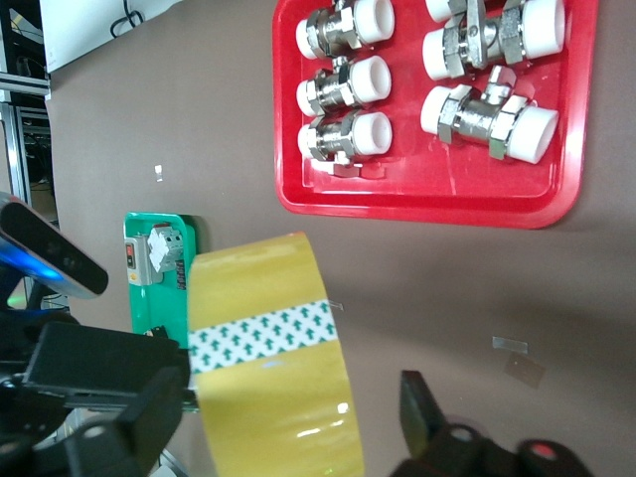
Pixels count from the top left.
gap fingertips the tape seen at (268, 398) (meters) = 0.019
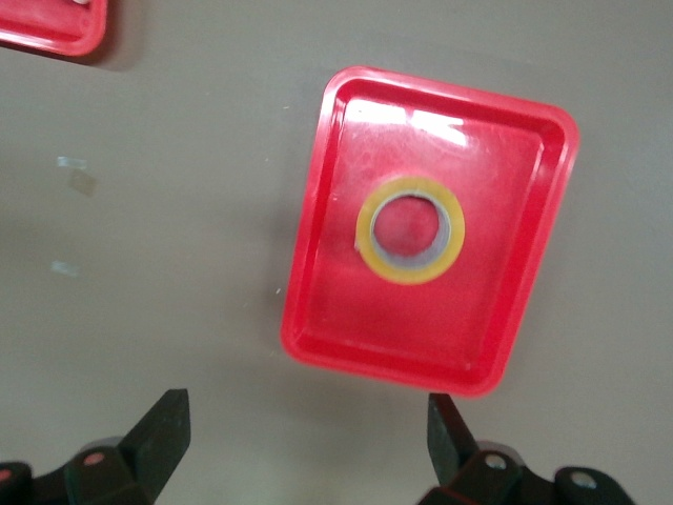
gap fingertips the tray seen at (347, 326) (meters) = 0.333
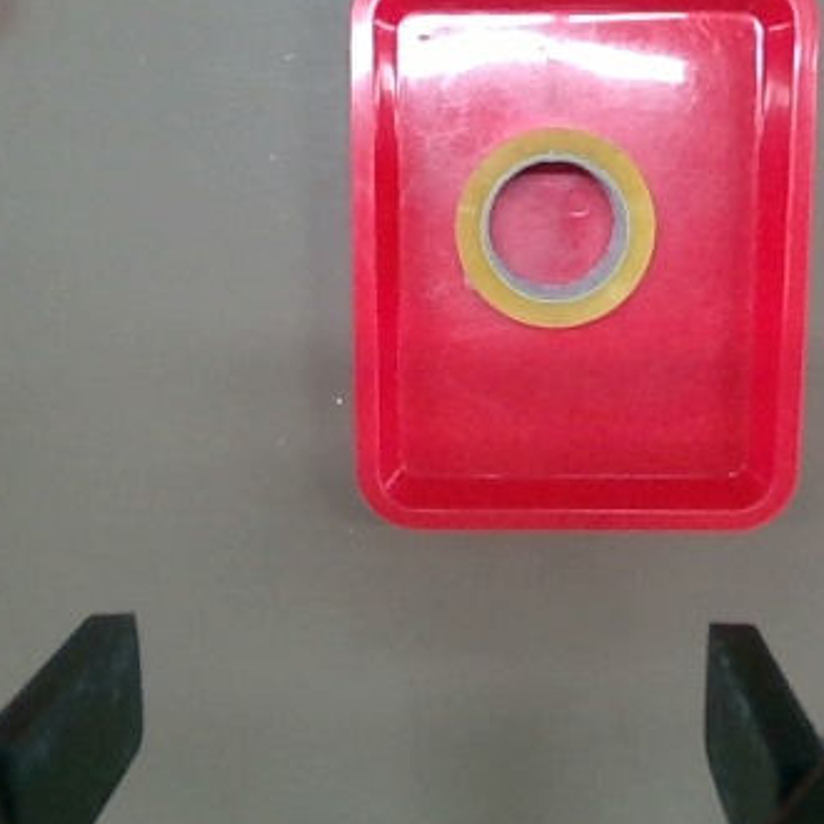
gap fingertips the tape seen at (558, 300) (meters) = 0.418
